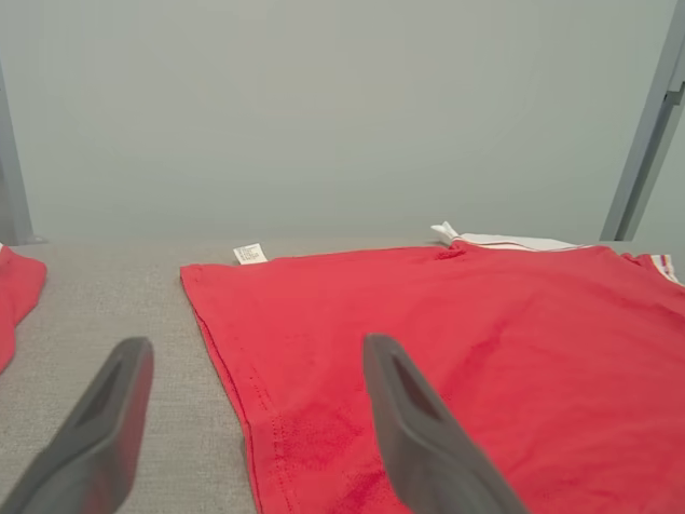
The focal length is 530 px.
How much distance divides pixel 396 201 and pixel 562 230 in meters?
0.302

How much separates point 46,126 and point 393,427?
862 mm

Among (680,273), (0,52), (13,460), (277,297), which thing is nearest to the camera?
(13,460)

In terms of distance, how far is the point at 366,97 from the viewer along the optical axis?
837 mm

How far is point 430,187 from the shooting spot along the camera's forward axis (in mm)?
914

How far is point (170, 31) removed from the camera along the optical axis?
75.5 centimetres

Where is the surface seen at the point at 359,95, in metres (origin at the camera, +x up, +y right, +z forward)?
(0.239, 0.023, 0.834)

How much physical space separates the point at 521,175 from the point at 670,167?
253mm

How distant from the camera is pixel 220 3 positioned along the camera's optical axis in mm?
752

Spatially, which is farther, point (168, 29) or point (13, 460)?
point (168, 29)

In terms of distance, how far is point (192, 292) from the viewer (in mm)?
421

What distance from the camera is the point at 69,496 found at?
0.210 ft

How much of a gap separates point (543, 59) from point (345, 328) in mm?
651

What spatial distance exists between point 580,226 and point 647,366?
66.0 centimetres

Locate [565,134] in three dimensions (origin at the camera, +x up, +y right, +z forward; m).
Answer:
(0.189, 0.347, 0.910)

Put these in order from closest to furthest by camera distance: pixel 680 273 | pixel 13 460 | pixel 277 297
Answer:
1. pixel 13 460
2. pixel 277 297
3. pixel 680 273

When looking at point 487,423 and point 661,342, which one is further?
point 661,342

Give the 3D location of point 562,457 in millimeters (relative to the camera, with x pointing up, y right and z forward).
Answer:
(-107, 117, 290)

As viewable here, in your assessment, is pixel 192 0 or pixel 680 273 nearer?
pixel 680 273

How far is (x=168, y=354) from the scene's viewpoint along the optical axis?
0.345m

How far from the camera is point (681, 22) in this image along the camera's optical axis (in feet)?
2.842

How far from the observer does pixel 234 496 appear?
251 mm

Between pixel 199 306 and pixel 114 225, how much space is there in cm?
54.3
